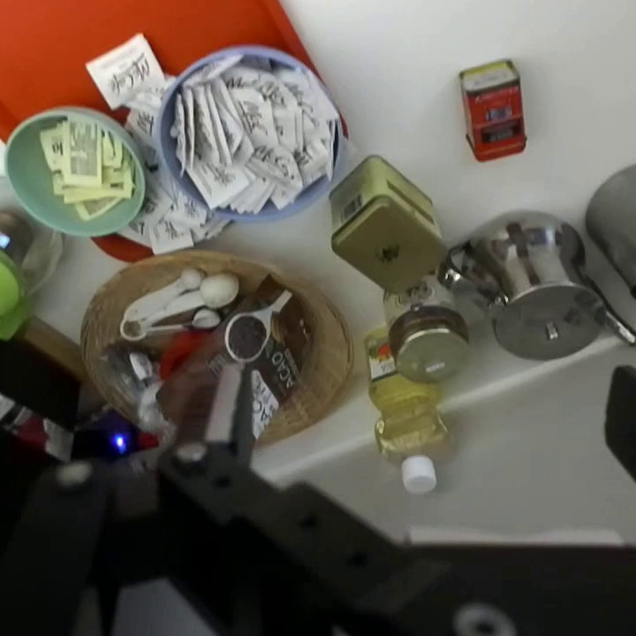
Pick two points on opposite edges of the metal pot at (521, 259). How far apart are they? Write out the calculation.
Actual size ≈ 14.7 cm
Edges: (488, 224), (570, 354)
Size in pixels = sqrt((570 - 488)^2 + (354 - 224)^2) = 154 px
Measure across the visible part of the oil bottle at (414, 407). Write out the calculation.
Actual size ≈ 5.8 cm
Edges: (381, 414), (437, 404)
Size in pixels = sqrt((437 - 381)^2 + (414 - 404)^2) = 57 px
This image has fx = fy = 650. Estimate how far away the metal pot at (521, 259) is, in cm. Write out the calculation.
Depth = focal length * actual size / size in pixels = 650 * 14.7 / 154 = 62.0 cm
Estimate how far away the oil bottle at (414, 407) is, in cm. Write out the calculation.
Depth = focal length * actual size / size in pixels = 650 * 5.8 / 57 = 66.1 cm
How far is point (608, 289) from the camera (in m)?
0.635
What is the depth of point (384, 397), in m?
0.664
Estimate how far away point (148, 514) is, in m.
0.111
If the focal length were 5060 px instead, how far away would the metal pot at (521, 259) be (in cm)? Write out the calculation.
Depth = focal length * actual size / size in pixels = 5060 * 14.7 / 154 = 483.0 cm
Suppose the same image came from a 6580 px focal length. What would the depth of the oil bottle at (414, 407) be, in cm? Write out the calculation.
Depth = focal length * actual size / size in pixels = 6580 * 5.8 / 57 = 669.5 cm
